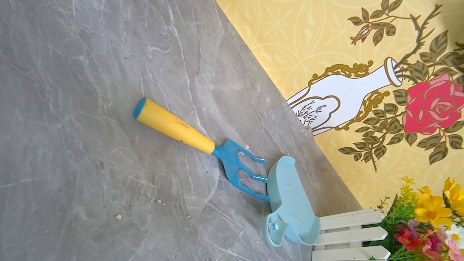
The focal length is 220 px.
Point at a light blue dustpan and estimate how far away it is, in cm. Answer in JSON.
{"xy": [289, 196], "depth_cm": 40.2}
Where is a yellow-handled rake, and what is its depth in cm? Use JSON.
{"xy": [149, 114], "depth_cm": 23.2}
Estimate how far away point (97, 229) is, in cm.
18.7
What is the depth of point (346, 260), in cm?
34.8
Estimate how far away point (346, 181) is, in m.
0.658
